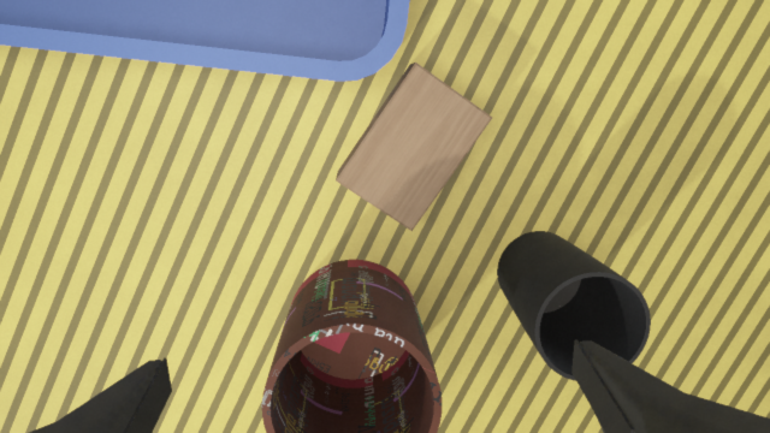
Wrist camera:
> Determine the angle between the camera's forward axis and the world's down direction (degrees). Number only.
13
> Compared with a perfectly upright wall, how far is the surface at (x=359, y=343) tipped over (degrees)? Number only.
90
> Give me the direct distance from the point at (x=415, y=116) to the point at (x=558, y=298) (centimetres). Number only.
9.1
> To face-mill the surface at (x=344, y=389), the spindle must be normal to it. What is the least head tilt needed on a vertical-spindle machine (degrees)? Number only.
89
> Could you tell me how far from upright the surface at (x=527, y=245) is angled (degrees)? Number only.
2
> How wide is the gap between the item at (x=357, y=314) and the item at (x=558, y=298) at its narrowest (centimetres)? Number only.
3.1
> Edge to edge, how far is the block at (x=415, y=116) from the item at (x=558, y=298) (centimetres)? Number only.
3.7
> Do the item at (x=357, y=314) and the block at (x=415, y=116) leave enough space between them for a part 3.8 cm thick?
no
